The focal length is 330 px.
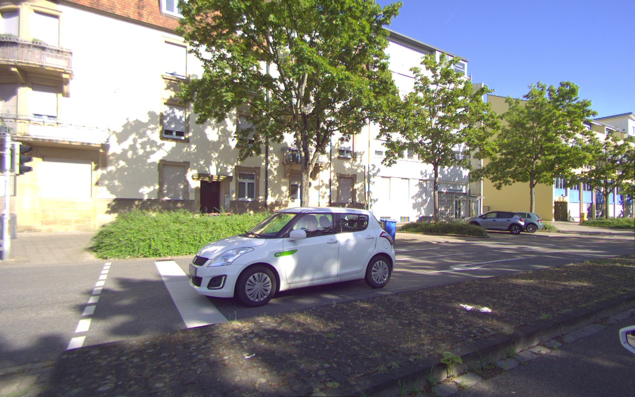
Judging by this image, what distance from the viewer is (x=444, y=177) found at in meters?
31.3

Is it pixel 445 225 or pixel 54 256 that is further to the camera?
pixel 445 225

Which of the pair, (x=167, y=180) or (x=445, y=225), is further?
(x=445, y=225)

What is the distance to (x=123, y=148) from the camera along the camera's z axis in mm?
17596

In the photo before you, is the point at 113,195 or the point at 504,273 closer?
the point at 504,273

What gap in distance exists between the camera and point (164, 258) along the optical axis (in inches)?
384

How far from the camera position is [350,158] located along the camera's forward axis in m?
25.5

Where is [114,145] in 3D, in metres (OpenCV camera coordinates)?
(-10.96, -2.86, 17.38)

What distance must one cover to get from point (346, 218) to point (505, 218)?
63.6 ft

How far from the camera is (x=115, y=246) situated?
9.82 m

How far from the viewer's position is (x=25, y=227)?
1556 centimetres

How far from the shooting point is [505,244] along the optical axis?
13.8 meters

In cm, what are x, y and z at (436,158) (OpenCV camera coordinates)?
(737, -258, 2065)

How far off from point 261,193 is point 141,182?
705 cm

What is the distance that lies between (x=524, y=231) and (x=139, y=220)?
2315cm

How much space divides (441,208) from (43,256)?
97.2 ft

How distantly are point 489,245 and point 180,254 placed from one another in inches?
464

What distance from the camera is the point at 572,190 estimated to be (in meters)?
45.7

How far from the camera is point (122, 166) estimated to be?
17.6 m

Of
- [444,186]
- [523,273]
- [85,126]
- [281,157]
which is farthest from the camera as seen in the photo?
[444,186]

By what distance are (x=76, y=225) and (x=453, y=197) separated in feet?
99.0

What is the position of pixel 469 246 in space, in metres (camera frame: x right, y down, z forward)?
(6.09, 1.77, 13.26)

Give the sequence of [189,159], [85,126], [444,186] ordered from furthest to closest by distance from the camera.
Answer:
[444,186]
[189,159]
[85,126]
